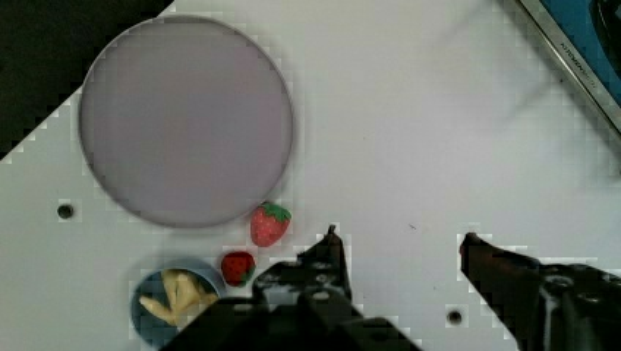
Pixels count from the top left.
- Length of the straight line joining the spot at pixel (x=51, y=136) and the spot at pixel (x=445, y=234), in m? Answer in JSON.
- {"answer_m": 0.477}
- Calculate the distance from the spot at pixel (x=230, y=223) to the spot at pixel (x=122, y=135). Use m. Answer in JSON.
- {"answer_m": 0.164}
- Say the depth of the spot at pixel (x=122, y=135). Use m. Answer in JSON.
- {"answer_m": 0.532}
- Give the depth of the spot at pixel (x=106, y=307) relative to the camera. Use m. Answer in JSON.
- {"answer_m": 0.529}
